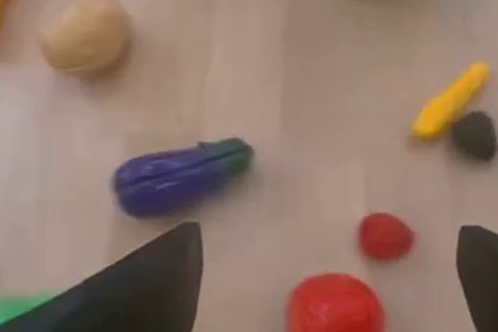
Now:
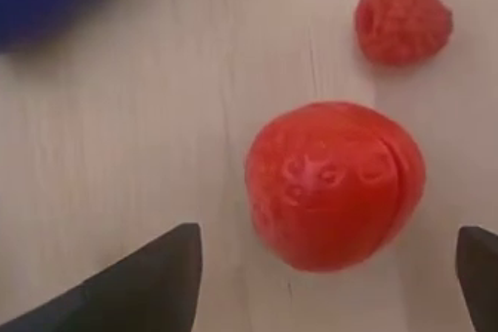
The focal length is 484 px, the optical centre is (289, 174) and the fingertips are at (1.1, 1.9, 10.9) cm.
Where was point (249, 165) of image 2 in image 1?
[290, 302]
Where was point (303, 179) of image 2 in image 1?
[320, 313]
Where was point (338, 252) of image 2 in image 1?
out of view
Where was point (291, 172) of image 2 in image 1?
[313, 308]
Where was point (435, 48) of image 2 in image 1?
[401, 252]
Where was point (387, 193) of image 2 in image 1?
[363, 326]
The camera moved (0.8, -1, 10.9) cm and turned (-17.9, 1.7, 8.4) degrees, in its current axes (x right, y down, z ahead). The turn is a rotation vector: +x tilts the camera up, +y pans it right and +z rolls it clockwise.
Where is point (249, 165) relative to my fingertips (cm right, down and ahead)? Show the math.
In image 1: (290, 302)
Lens distortion: small
Corrected for the turn = (290, 302) rotated by (17.9, -1.7, -8.4) degrees = (283, 148)
Shift in x = 283 − 249 = 34 px
Pixels from centre = 283 − 289 = -6 px
Depth = (focal length × move right − pixels from centre × move ahead) ÷ shift = (484 × 0.8 − (-6) × 10.9) ÷ 34 = (387.2 − (-65.4)) ÷ 34 = 452.6 ÷ 34 = 13.3 cm
Right of the camera = (x − centre x) × depth ÷ focal length = (249 − 289) × 13.3 ÷ 484 = -1.1 cm
Down from the camera = (y − centre y) × depth ÷ focal length = (165 − 174) × 13.3 ÷ 484 = -0.2 cm
Offset = (right, down, depth) − fingertips = (-1.1, -0.2, 13.3) − (1.1, 1.9, 10.9) = (-2.2, -2.1, 2.4) cm
Between the fingers? no
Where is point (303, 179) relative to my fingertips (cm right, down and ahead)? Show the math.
In image 1: (320, 313)
Lens distortion: small, but the parallax is too slight for a reliable depth
Depth ≈ 11.2 cm
Right of the camera = (x − centre x) × depth ÷ focal length = (303 − 289) × 11.2 ÷ 484 = 0.3 cm
Down from the camera = (y − centre y) × depth ÷ focal length = (179 − 174) × 11.2 ÷ 484 = 0.1 cm
Offset = (right, down, depth) − fingertips = (0.3, 0.1, 11.2) − (1.1, 1.9, 10.9) = (-0.8, -1.8, 0.3) cm
Between the fingers? maybe
